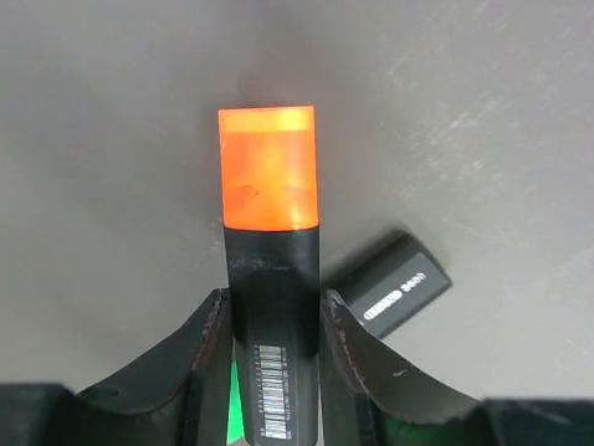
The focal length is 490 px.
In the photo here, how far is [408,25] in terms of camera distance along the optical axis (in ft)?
0.457

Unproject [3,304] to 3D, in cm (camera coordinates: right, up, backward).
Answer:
(-11.5, -3.2, -18.2)

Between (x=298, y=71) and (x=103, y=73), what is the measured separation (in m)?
0.060

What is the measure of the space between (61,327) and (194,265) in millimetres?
63

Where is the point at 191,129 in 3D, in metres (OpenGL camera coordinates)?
(-0.033, 0.029, -0.153)

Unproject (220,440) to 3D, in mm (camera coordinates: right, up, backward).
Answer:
(-17, -47, -103)

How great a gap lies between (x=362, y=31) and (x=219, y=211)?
0.234ft

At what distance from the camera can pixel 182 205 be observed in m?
0.163

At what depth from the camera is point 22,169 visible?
0.524 ft

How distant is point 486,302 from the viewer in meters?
0.174

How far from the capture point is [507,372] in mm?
186

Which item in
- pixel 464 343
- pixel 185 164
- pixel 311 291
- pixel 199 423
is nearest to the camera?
pixel 199 423

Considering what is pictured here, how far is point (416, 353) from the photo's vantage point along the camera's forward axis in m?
0.184

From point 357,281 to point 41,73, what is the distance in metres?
0.121

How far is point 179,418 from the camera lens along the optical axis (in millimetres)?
66

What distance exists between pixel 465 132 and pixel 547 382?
0.105m

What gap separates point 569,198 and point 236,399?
0.125 metres

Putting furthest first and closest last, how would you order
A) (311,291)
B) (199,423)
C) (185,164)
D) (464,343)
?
(464,343)
(185,164)
(311,291)
(199,423)

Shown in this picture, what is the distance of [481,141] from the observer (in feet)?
0.497

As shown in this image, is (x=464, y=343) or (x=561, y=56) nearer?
(x=561, y=56)

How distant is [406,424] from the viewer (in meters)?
0.042

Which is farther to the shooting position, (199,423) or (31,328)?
(31,328)

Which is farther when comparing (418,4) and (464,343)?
(464,343)
